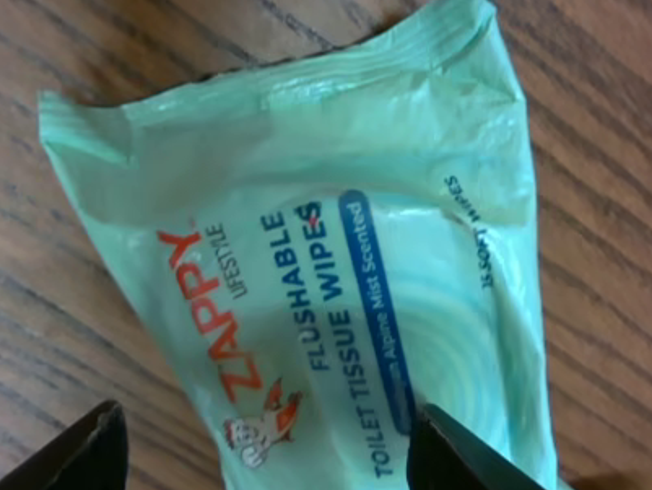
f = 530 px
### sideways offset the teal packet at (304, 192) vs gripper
right 0.7 centimeters

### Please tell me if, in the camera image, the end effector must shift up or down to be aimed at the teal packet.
up

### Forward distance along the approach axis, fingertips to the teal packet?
1.8 centimeters

